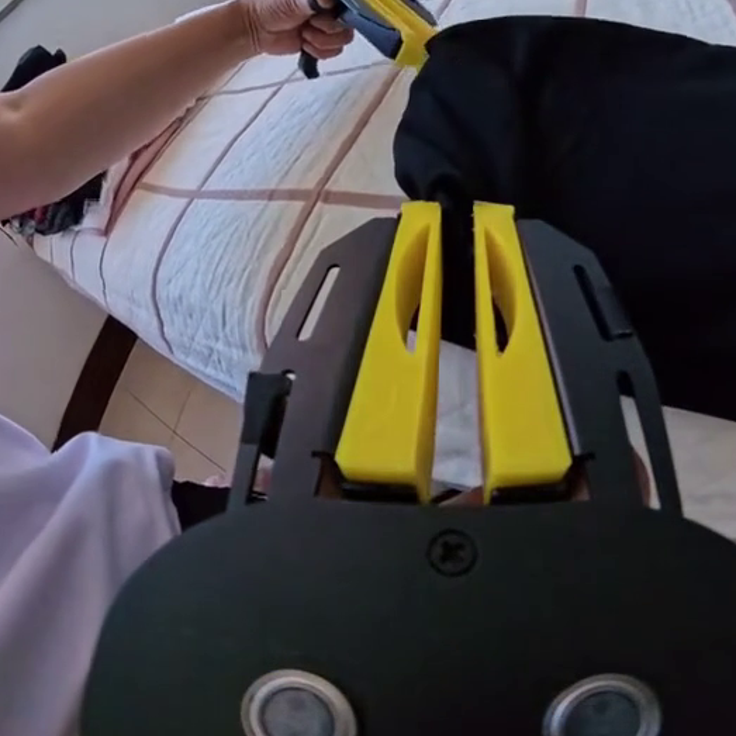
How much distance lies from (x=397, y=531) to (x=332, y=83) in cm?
53.5

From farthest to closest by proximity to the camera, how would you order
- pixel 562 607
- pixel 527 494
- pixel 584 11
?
pixel 584 11
pixel 527 494
pixel 562 607

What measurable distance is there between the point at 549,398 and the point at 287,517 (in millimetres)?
49

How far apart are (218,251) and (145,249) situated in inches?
6.90

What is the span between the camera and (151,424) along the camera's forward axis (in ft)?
4.763

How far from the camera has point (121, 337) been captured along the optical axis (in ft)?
5.453

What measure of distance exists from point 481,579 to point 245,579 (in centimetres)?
3.3

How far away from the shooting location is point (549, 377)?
0.071 metres

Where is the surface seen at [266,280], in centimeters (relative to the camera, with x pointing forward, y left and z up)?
(34.7, 9.2, 7.3)

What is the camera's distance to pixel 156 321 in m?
0.487

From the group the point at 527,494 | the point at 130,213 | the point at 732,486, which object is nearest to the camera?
the point at 527,494

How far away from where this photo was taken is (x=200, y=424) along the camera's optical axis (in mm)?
1309

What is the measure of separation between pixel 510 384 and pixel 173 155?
0.678m

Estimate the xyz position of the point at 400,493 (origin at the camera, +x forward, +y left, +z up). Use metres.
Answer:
(0.070, -0.005, -0.022)

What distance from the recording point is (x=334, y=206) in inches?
12.89

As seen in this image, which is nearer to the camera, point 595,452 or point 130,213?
point 595,452

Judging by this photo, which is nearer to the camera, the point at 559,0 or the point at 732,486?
the point at 732,486

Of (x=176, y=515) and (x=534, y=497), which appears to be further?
(x=176, y=515)

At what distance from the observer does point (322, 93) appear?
423 millimetres

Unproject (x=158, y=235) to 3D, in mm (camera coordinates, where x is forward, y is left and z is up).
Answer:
(477, 285, 154)

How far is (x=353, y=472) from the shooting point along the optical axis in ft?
0.228

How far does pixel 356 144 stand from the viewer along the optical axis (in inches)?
13.64

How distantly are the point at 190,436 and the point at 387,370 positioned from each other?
1.398 metres
